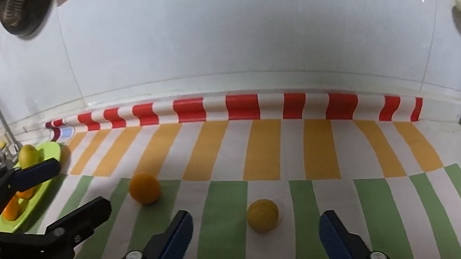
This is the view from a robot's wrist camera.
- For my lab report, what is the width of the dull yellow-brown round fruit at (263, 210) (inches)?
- 1 inch.
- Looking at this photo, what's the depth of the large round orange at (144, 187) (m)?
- 0.18 meters.
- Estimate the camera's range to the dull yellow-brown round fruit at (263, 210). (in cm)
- 16 centimeters.
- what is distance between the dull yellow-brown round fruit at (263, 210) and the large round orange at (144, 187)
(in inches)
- 4 inches.
